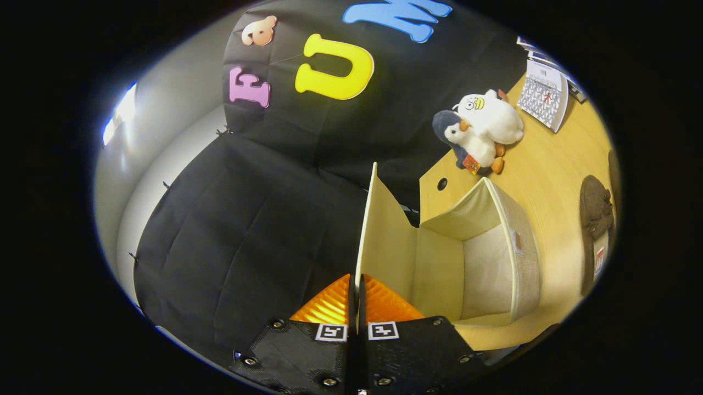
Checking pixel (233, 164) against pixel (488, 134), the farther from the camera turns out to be pixel (233, 164).
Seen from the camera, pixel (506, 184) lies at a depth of 35.0 centimetres.
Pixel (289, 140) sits 92.6 centimetres from the camera.
